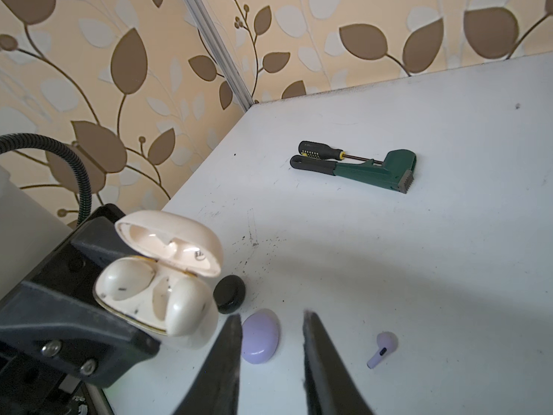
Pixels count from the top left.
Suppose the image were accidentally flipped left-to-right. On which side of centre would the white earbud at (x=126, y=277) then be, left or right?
Right.
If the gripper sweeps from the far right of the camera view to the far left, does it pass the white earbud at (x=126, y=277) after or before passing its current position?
After.
